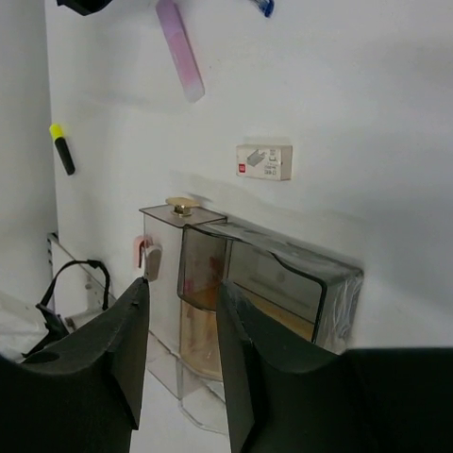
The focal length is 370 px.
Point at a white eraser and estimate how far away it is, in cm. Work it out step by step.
Position in the image: (260, 160)
Endpoints: (264, 145), (264, 178)
Size in pixels = 178 − 145 = 33 px
Real size ≈ 3.0 cm
Depth = focal length × real size / size in pixels = 370 × 3.0 / 33 = 33.6 cm
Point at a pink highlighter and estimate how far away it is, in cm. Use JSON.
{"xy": [169, 16], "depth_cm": 41.0}
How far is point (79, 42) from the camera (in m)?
0.606
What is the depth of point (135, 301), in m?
0.114
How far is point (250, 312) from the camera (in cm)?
10.4
